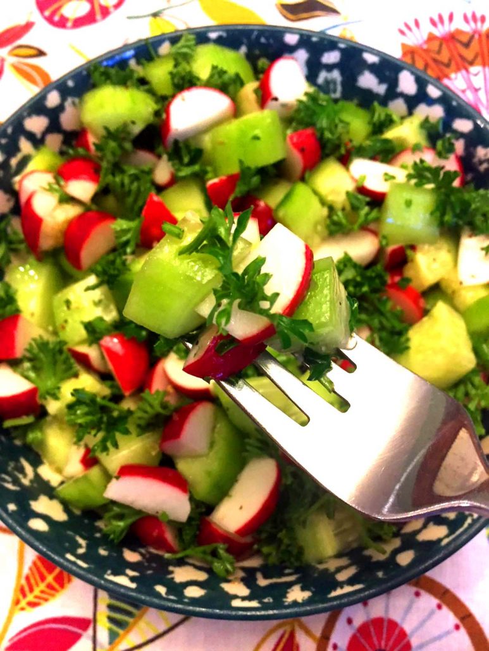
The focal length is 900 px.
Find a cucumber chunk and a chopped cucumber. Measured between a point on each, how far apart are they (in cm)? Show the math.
Cucumber chunk: pixel (172, 285), depth ≈ 18.8 cm
Chopped cucumber: pixel (326, 308), depth ≈ 18.9 cm
Gap in the image plane ≈ 3.3 cm
Depth gap = 18.9 − 18.8 = 0.1 cm
Distance = √(gap in the image plane² + depth gap²) = √(3.3² + 0.1²) = 3.3 cm
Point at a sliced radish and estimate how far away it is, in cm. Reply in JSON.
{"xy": [151, 491], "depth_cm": 24.2}
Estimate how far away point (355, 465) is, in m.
0.202
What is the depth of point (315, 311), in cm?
18.9
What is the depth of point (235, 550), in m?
0.249
